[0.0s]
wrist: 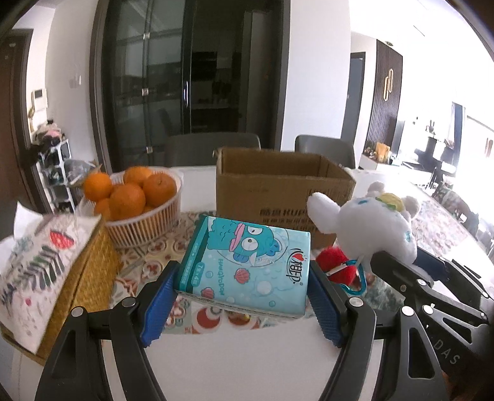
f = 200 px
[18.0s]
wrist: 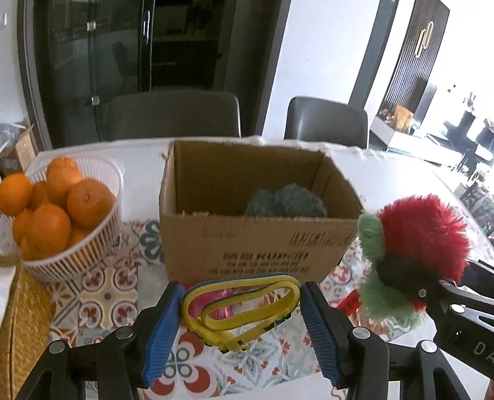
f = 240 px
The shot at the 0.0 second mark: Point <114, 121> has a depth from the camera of 1.283 metres.
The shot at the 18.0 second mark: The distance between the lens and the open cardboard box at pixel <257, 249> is 0.264 metres.
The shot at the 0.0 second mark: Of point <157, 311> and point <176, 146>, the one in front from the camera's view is point <157, 311>.
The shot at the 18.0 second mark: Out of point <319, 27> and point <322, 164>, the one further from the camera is point <319, 27>.
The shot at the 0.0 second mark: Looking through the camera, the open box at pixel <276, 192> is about 0.291 metres away.
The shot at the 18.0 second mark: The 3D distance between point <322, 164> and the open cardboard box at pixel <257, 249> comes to 0.188 metres.
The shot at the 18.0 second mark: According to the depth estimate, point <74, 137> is 1.355 metres from the camera.
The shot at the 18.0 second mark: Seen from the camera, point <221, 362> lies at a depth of 0.251 metres.
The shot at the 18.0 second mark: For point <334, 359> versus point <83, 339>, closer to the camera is point <334, 359>.
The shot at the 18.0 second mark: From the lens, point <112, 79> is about 1.195 metres away.
